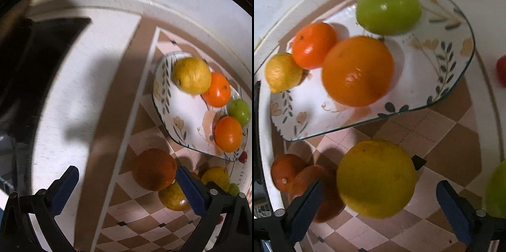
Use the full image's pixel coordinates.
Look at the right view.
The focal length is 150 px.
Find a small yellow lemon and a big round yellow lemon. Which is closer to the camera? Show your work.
Small yellow lemon: at (283, 72), depth ≈ 14.1 cm
Big round yellow lemon: at (376, 178), depth ≈ 8.9 cm
Compare the depths: 8.9 < 14.1
Answer: big round yellow lemon
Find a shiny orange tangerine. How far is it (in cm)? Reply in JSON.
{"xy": [313, 44], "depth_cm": 12.0}
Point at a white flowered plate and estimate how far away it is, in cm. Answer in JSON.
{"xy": [443, 60], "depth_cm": 10.7}
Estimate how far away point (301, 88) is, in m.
0.183
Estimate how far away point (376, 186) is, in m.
0.089
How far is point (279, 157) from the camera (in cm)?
16.0
